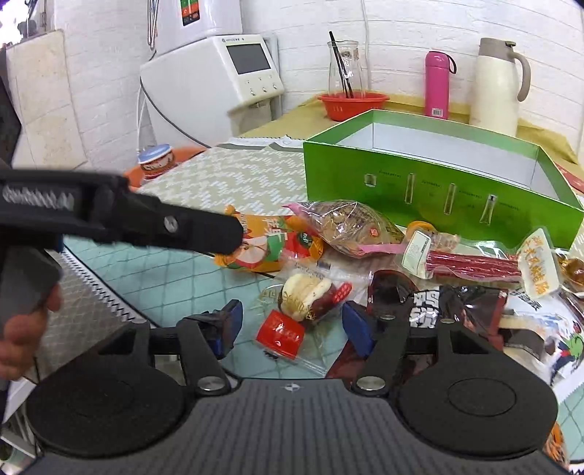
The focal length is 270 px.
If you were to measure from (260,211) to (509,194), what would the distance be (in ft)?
0.803

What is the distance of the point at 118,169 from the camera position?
0.849m

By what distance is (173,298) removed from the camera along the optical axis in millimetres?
199

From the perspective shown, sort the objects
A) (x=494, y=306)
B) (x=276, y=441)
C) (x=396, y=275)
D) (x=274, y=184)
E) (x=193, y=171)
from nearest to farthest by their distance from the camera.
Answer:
(x=276, y=441)
(x=494, y=306)
(x=396, y=275)
(x=274, y=184)
(x=193, y=171)

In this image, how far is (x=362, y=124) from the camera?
0.368 m

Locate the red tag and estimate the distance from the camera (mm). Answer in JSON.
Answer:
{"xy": [281, 334], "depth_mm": 145}

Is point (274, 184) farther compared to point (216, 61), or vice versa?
point (216, 61)

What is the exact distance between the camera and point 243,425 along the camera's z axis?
0.041 m

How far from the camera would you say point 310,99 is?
769 mm

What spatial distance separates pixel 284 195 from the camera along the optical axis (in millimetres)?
316

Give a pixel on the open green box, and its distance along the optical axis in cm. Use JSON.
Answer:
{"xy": [419, 182], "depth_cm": 21.0}

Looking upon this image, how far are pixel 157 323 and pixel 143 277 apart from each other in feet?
0.208

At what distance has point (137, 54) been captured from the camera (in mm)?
738

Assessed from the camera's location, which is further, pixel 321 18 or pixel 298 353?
pixel 321 18

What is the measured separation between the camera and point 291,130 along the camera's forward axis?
0.571 meters

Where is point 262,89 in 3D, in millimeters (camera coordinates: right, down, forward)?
(-90, -428, 697)

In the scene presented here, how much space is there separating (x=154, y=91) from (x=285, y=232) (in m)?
0.863

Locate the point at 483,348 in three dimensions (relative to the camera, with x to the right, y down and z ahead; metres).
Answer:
(0.057, 0.033, 0.063)

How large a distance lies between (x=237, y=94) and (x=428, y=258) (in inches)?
25.22
